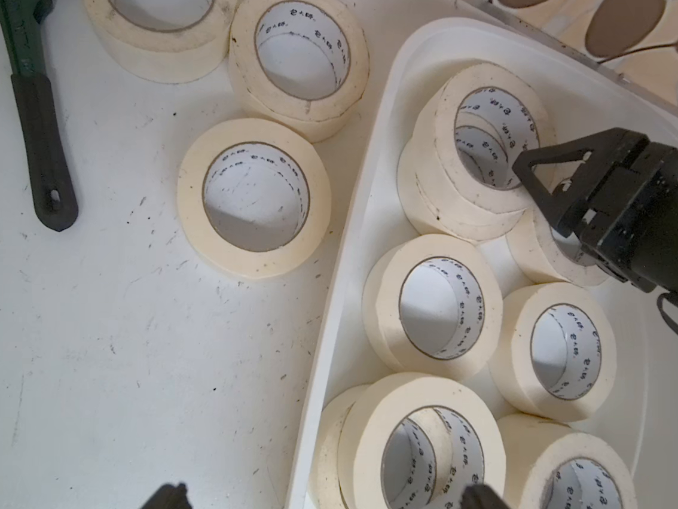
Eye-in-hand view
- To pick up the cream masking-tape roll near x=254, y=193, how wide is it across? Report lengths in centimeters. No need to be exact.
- About 11 cm, judging by the image.
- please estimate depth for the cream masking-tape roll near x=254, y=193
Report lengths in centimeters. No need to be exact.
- 34 cm from the camera.
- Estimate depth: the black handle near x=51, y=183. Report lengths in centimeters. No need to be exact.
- I'd say 28 cm.
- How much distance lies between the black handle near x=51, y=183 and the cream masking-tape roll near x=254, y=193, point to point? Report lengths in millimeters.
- ~145 mm
